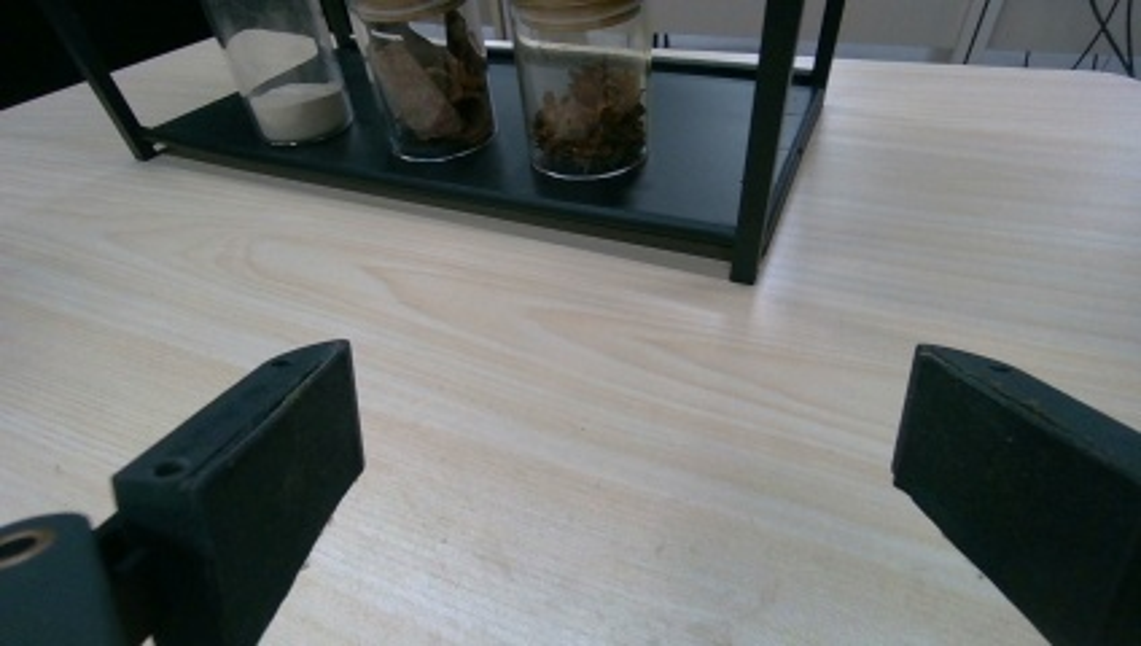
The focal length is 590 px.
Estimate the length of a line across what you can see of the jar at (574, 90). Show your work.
True size ≈ 6.0 cm
Edges: (520, 90), (647, 90)
Size in the image = 647 - 520 = 127 px
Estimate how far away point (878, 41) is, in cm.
140.2
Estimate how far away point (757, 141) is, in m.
0.20
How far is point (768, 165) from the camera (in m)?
0.20
